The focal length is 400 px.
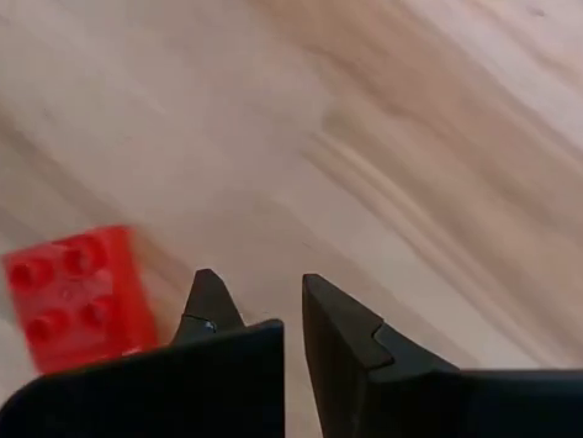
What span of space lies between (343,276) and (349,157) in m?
0.04

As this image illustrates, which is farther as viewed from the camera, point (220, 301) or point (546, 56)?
point (546, 56)

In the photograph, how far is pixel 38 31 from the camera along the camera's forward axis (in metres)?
0.13

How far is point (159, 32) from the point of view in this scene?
130 millimetres

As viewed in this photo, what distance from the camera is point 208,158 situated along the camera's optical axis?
13.2cm

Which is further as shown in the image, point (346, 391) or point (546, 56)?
point (546, 56)

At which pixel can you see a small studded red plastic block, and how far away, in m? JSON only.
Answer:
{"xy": [75, 297], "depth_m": 0.117}

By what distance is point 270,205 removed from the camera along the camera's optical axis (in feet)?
0.44

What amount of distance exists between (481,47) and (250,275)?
107 millimetres

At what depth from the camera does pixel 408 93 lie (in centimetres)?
13.4

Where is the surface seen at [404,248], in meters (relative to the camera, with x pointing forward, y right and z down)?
(0.136, 0.037, 0.010)

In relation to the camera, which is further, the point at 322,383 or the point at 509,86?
the point at 509,86

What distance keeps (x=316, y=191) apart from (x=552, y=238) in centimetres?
8.1

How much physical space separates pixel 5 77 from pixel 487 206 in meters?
0.17

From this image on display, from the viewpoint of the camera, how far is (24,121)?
5.08 inches

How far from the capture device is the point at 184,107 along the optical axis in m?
0.13

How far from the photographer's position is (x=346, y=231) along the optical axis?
0.442ft

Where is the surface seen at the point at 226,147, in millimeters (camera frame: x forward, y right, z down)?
(132, -22, -24)
